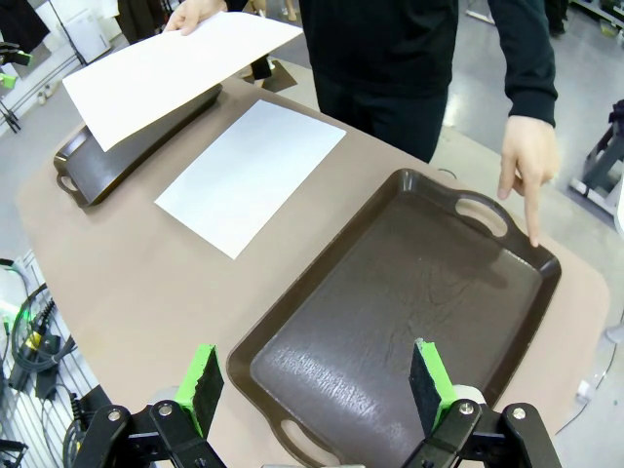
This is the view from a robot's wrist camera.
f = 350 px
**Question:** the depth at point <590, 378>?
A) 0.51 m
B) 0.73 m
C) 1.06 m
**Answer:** C)

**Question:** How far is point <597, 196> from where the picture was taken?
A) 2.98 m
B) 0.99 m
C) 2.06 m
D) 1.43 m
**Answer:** D)

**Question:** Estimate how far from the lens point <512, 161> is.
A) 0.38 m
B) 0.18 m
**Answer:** A)

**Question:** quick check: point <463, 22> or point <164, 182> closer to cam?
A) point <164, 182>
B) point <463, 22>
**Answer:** A)

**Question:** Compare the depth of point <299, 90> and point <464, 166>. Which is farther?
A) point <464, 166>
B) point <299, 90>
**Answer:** B)

